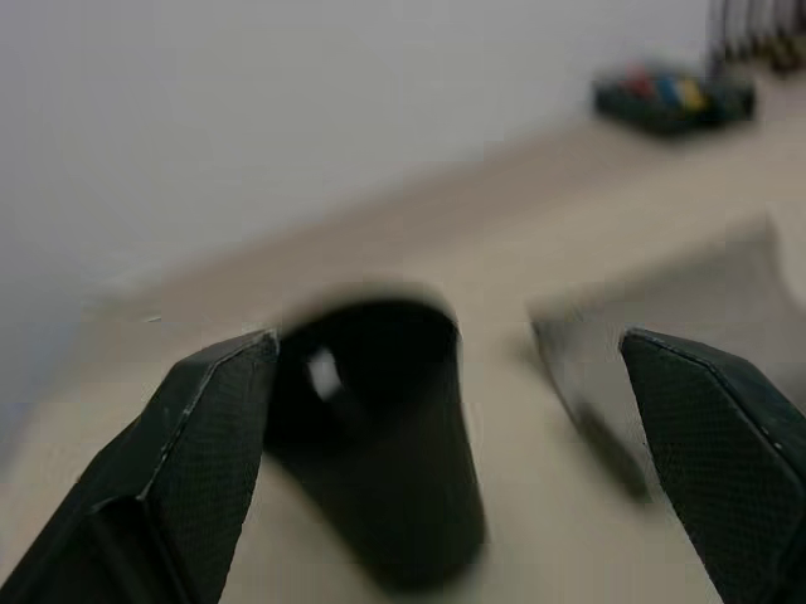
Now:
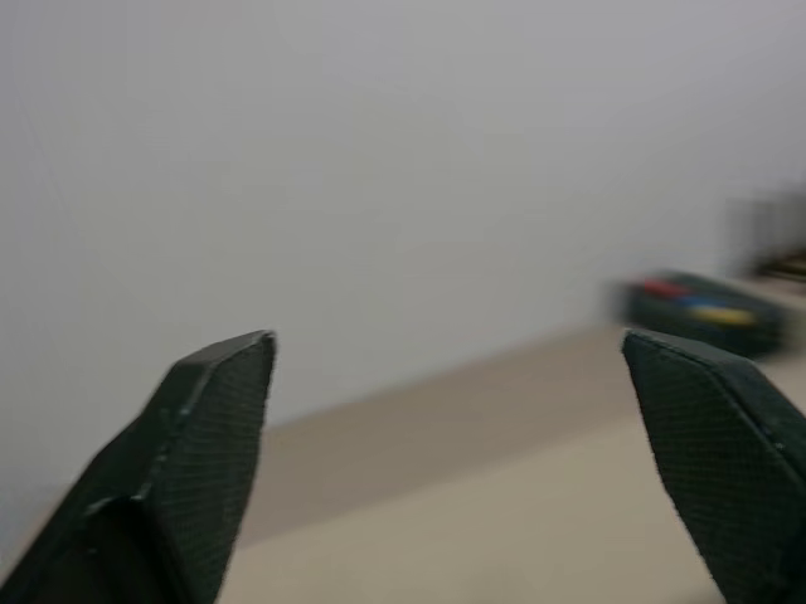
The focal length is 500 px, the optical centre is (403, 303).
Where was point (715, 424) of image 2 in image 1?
on the gripper
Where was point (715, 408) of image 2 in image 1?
on the gripper
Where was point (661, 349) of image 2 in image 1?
on the gripper
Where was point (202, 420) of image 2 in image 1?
on the gripper
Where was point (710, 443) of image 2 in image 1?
on the gripper
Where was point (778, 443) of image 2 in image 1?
on the gripper
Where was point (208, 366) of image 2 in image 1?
on the gripper
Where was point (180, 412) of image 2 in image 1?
on the gripper
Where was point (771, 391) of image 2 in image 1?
on the gripper
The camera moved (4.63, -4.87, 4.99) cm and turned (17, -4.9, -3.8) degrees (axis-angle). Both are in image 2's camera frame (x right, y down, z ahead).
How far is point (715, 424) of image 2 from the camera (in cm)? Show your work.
Match in image 1: it moves with the camera, so can't triangulate
Depth by eye ~ 7.2 cm
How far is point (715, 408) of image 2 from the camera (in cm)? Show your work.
Match in image 1: it moves with the camera, so can't triangulate
Depth by eye ~ 7.1 cm
